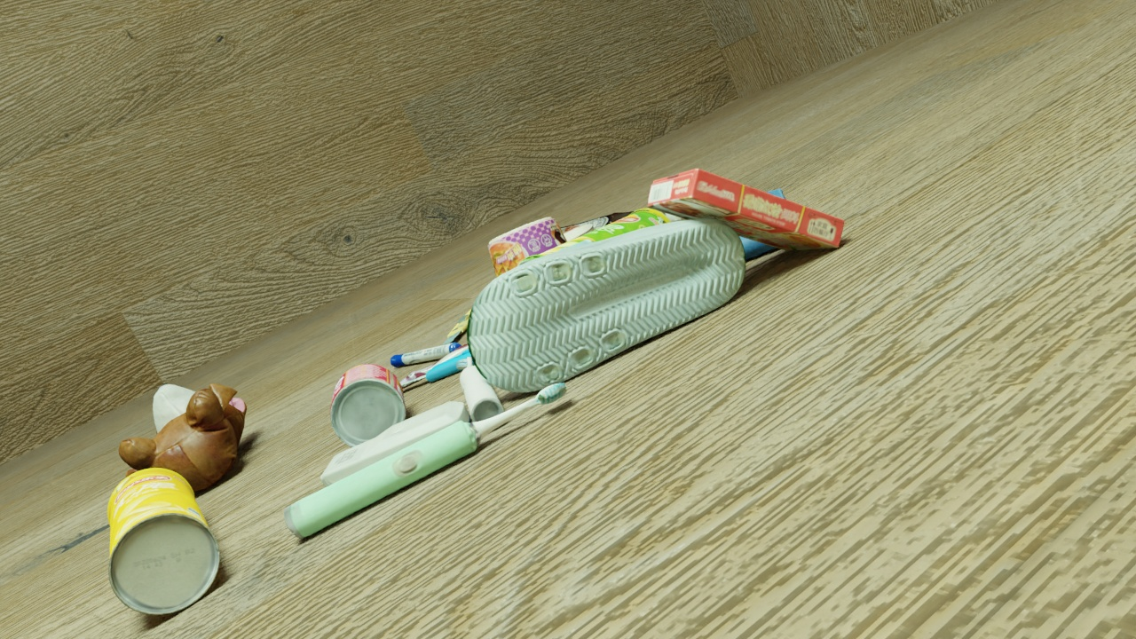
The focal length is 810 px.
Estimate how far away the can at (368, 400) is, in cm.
76.1
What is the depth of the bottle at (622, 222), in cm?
115.3
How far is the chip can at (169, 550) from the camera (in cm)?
64.6
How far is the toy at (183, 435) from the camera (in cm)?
93.5
